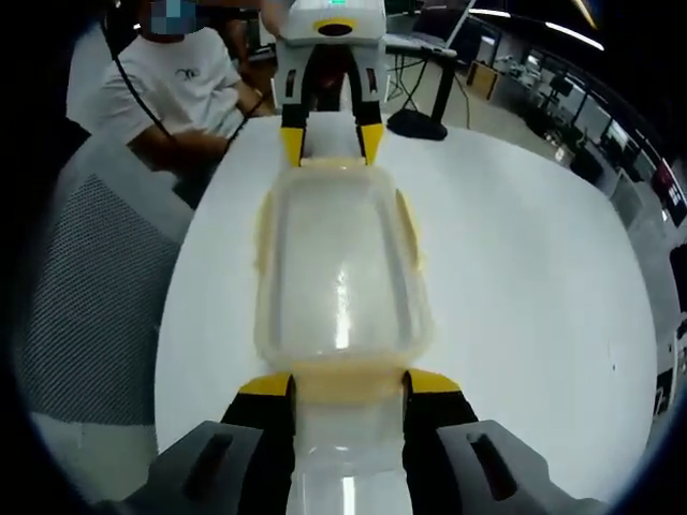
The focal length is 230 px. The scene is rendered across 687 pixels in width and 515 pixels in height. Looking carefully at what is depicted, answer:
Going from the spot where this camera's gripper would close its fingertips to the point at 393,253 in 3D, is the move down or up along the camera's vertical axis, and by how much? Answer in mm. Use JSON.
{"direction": "up", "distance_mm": 65}

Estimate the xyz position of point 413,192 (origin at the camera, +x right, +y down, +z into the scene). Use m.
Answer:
(0.076, -0.083, 0.244)

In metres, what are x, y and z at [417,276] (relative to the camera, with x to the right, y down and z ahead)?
(0.060, 0.010, 0.190)

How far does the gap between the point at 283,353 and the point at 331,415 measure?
57mm

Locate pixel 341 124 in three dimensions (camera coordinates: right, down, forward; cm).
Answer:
(-0.8, -22.6, 31.8)

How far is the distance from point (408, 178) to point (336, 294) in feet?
0.568

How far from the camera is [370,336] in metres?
0.155

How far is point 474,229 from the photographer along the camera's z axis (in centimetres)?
22.5

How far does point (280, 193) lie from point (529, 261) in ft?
0.974

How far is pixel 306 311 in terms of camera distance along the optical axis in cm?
16.1

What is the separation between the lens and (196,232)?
206mm

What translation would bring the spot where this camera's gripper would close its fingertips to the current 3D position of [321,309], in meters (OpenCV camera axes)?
(-0.030, -0.023, 0.035)

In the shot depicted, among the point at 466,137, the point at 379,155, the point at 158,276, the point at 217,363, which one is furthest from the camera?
the point at 466,137

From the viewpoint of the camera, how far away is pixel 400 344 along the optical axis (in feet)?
0.528

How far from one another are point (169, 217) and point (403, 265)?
0.254m

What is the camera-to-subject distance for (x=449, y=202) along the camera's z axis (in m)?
0.241

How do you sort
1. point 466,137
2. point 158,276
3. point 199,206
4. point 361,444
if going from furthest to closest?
point 466,137, point 199,206, point 158,276, point 361,444

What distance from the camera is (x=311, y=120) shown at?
12.79 inches

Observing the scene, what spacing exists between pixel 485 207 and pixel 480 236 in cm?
5.6

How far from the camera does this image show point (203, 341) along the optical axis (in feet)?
0.505

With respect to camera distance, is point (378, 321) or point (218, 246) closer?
point (378, 321)

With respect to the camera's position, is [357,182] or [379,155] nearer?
[357,182]

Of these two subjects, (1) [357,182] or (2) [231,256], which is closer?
(2) [231,256]

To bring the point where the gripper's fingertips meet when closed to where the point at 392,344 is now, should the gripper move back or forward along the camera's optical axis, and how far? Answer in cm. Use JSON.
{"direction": "forward", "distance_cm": 3.1}

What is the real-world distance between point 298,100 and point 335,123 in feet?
0.604

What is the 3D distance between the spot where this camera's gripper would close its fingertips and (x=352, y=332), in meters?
0.030

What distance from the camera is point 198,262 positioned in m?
0.189
